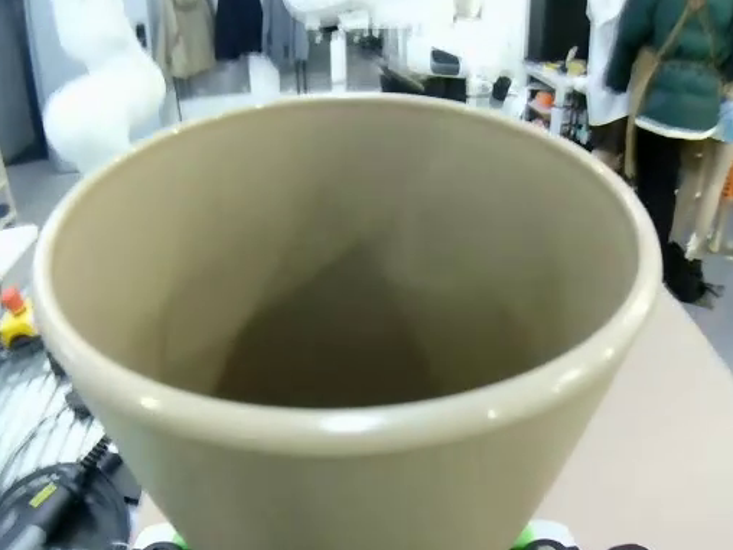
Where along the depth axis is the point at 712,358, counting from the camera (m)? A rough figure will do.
About 0.50 m from the camera.
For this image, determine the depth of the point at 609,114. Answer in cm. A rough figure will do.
198 cm.
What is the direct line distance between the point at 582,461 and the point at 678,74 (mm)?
approx 1607 mm
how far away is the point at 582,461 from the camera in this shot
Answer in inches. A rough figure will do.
Estimated at 16 in.
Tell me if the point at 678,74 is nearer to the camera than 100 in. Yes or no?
yes
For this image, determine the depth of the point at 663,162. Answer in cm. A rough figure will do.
It's 168 cm away.
